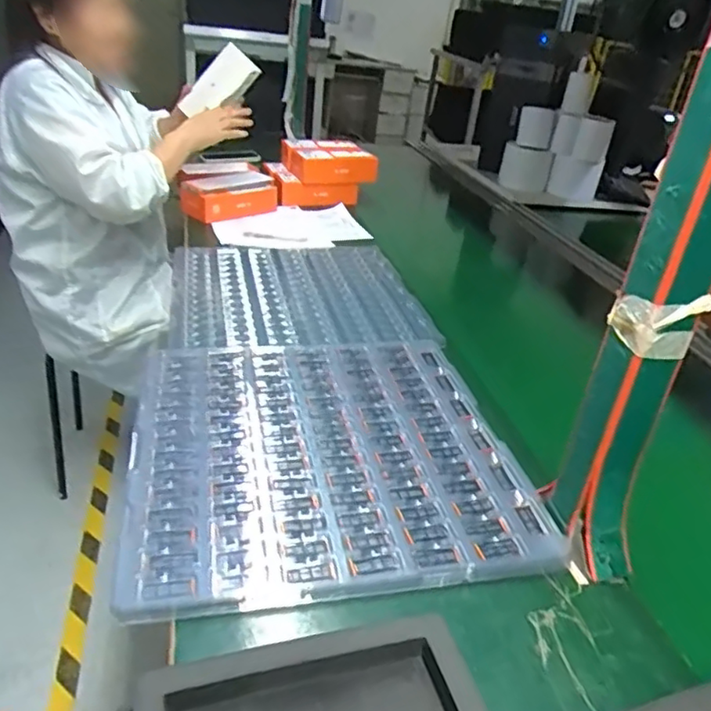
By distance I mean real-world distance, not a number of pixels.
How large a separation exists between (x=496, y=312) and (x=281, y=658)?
188.0 cm

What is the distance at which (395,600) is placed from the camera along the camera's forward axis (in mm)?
512

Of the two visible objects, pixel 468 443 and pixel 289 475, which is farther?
pixel 468 443

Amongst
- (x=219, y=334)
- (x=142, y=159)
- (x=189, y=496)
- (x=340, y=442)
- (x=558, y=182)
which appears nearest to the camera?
(x=189, y=496)

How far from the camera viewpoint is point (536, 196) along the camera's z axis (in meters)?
1.81

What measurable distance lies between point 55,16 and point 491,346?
162.5 centimetres

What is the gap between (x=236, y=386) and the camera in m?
0.75

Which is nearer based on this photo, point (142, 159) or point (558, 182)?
point (142, 159)

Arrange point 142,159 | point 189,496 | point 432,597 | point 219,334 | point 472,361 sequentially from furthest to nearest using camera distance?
1. point 472,361
2. point 142,159
3. point 219,334
4. point 189,496
5. point 432,597

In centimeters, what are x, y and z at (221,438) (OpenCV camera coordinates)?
(-14.2, 8.8, 65.9)

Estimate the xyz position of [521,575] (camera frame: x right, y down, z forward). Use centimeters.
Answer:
(14.7, 19.4, 54.5)

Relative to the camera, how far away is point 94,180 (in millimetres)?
1191

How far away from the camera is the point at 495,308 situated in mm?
2181

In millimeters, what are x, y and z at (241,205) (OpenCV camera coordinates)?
(-263, -346, 1427)

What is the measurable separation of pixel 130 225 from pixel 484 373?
4.633 ft

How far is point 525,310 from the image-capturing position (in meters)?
2.11

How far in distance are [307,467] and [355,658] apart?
216 millimetres

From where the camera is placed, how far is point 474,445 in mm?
684

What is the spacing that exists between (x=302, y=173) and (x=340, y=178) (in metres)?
0.10

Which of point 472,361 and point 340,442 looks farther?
point 472,361

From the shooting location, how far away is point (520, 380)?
87.63 inches

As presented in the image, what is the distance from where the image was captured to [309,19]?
1989mm

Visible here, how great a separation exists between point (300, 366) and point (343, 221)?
2.305ft
